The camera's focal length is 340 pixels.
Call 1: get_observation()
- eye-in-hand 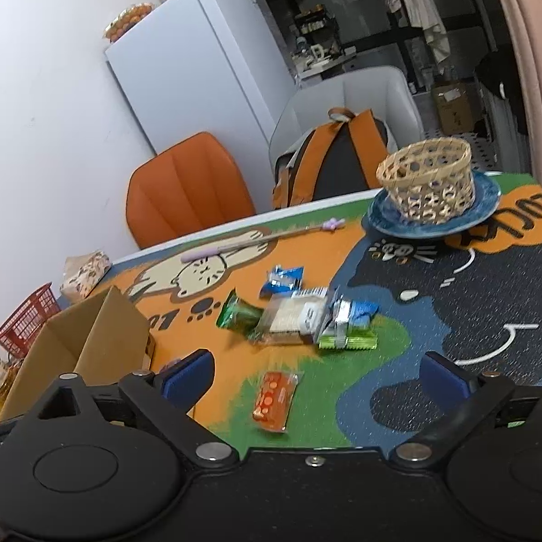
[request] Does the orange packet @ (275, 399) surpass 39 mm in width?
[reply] No
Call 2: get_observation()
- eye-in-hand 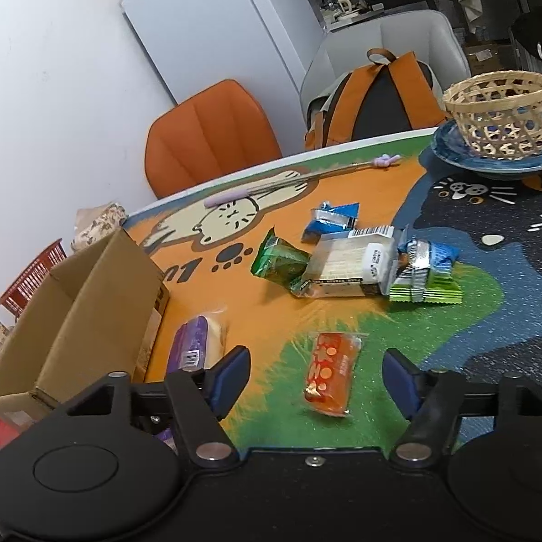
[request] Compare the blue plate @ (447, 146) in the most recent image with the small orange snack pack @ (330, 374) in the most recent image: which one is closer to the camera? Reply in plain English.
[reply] When the blue plate @ (447, 146) in the most recent image and the small orange snack pack @ (330, 374) in the most recent image are compared by distance to the camera, the closer is the small orange snack pack.
